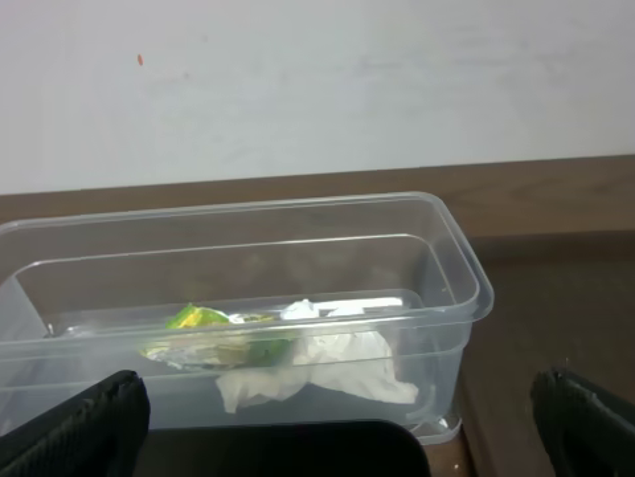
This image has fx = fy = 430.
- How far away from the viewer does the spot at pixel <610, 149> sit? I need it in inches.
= 23.7
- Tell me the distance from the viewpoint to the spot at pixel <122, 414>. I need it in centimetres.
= 9.1
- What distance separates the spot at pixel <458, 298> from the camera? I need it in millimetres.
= 251
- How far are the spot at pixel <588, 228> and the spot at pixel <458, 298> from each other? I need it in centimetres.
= 29.2
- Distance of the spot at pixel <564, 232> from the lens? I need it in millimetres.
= 438
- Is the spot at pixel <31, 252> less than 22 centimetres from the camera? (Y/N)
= N
